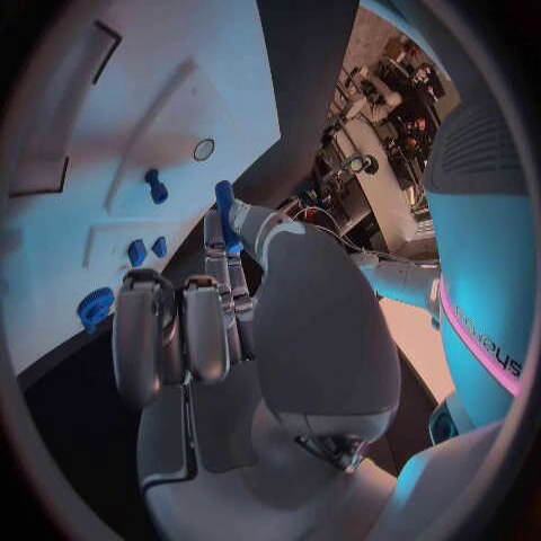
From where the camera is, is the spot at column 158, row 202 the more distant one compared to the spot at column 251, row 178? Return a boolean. False
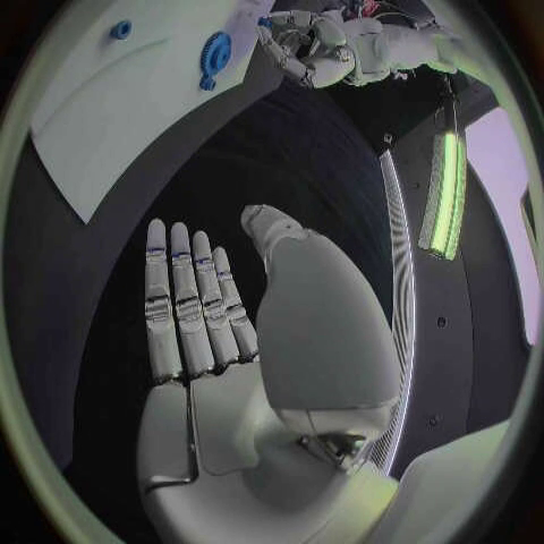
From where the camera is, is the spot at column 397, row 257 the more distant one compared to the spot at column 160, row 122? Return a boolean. True
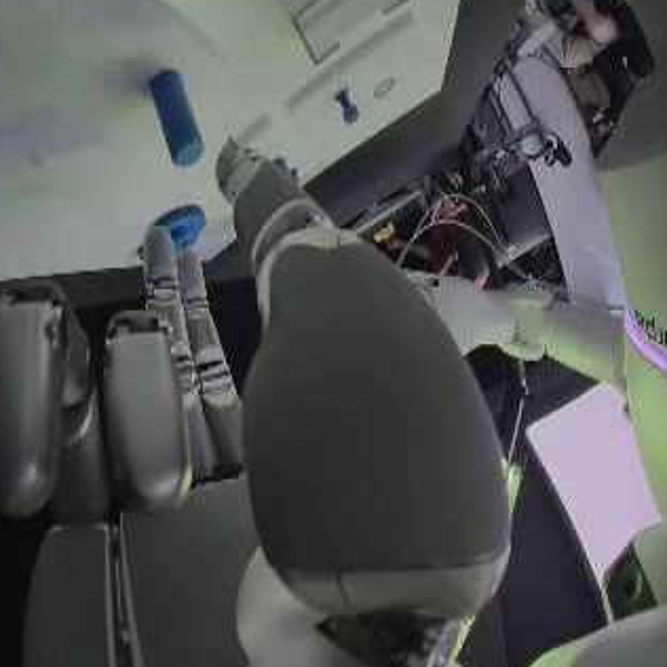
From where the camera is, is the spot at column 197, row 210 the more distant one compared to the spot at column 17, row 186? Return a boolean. True
